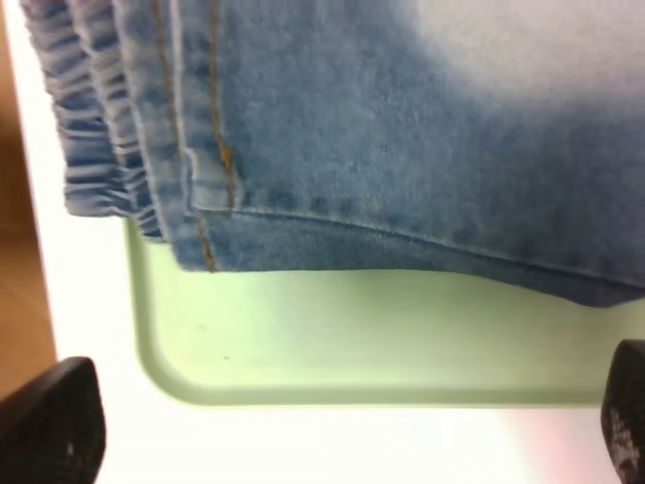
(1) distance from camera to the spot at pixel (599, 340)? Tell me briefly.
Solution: Somewhere near 30.6 cm.
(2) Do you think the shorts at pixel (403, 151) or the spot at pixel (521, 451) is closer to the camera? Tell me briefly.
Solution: The shorts at pixel (403, 151), by the look of it.
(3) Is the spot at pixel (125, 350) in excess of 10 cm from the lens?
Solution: Yes
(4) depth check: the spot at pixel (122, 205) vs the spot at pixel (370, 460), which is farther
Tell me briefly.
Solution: The spot at pixel (370, 460) is the more distant one.
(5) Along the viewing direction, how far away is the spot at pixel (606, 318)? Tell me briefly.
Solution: Close to 30.2 cm.
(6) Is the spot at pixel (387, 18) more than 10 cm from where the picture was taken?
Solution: Yes
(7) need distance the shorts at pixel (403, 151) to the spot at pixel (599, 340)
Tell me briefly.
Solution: Roughly 14.2 cm in a straight line.
